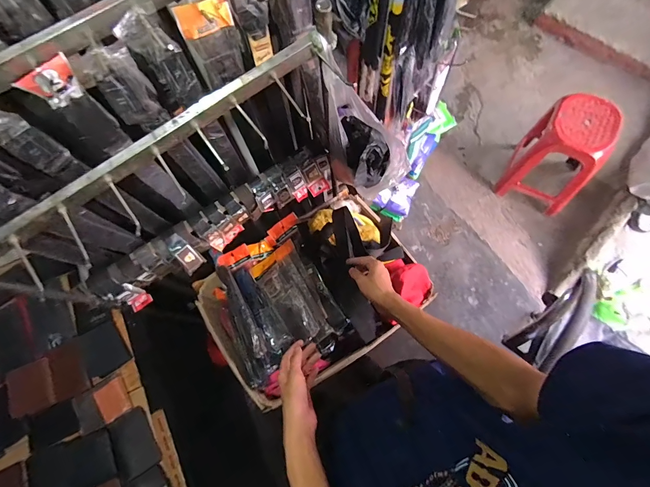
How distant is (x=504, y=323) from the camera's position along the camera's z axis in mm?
1445

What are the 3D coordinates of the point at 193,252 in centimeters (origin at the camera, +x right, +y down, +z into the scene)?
(-29.4, 2.0, 74.7)

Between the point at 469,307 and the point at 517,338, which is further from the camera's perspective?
the point at 469,307

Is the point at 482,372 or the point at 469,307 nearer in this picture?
the point at 482,372

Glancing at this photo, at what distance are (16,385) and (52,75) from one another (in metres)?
0.833

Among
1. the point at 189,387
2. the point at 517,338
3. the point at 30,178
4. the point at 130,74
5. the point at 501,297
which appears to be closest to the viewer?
the point at 130,74

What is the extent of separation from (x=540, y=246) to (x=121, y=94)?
1.813 meters

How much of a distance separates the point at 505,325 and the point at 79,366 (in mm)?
1555

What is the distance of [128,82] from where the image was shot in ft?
1.450

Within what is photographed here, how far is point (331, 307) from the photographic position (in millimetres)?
775

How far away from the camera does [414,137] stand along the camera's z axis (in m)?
1.197

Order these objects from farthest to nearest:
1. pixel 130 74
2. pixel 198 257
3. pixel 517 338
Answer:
1. pixel 517 338
2. pixel 198 257
3. pixel 130 74

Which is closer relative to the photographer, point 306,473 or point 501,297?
point 306,473

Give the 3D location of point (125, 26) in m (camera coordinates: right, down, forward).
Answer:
(-0.257, -0.281, 0.422)

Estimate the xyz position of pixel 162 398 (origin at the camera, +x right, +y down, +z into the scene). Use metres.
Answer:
(-0.416, 0.397, 0.865)

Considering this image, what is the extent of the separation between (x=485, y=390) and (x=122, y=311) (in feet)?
2.949

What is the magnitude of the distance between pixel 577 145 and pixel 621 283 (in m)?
0.724

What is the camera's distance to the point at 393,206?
1509mm

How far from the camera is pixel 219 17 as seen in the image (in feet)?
1.425

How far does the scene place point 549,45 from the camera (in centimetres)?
216.2

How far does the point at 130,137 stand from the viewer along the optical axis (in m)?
0.534

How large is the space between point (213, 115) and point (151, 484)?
2.748ft

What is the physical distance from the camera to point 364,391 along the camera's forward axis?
93.8 cm
